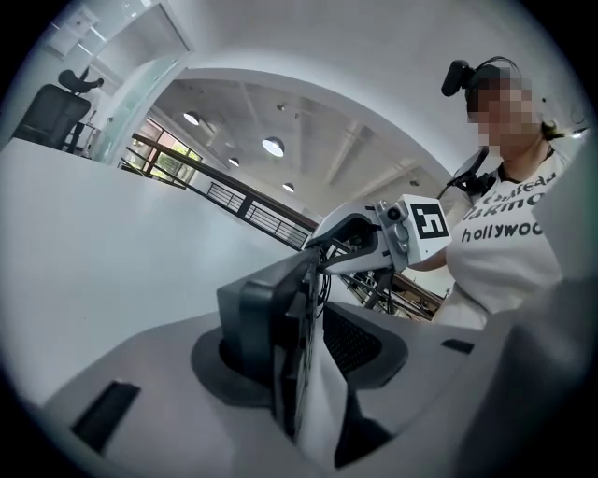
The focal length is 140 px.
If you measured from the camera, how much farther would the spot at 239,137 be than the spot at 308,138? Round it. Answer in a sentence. It's 1.0 m farther away.
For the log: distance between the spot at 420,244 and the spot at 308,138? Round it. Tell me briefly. 4.9 m or so.
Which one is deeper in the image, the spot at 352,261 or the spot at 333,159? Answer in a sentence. The spot at 333,159 is further away.
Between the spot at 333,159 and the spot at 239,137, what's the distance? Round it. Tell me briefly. Estimated: 3.9 m.
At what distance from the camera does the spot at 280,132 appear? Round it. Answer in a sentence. The depth is 4.0 m.
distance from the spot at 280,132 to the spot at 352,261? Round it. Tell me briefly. Approximately 5.2 m.
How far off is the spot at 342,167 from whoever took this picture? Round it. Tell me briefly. About 4.7 m from the camera.
